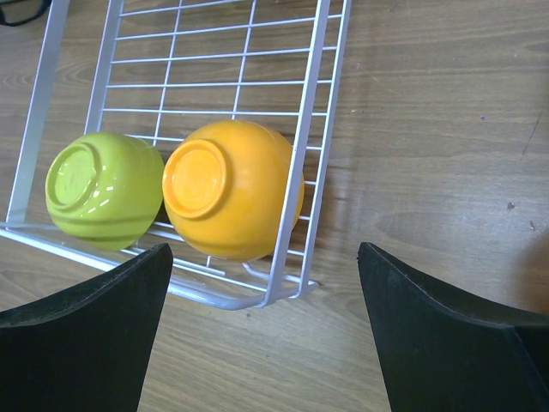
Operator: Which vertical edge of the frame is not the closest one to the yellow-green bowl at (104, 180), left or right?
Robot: right
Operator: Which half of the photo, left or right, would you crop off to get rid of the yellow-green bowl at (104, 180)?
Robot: left
